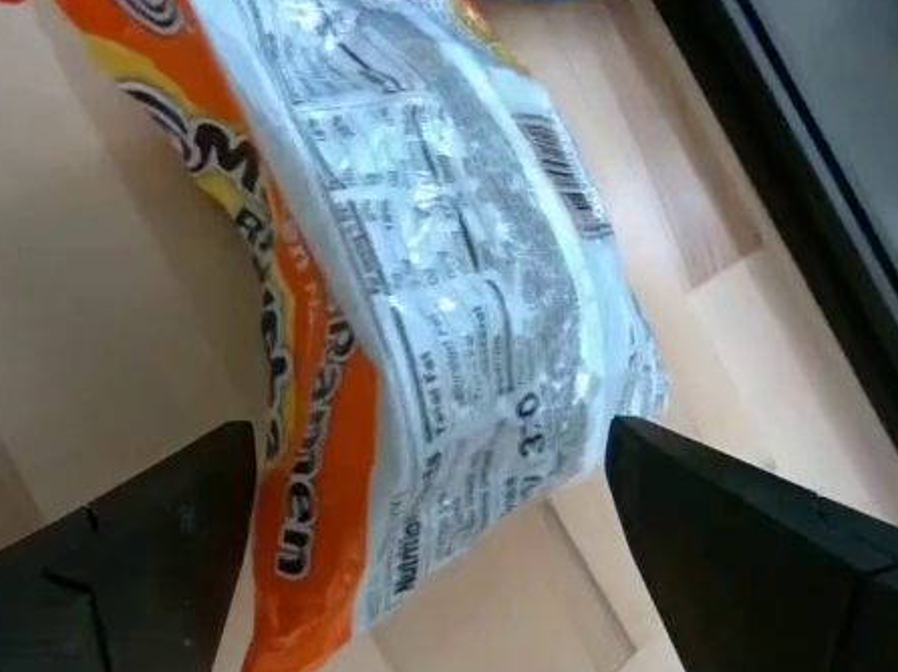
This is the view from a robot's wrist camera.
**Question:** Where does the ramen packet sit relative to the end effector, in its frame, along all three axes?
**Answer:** 0.015 m left / 0.052 m up / 0.010 m forward

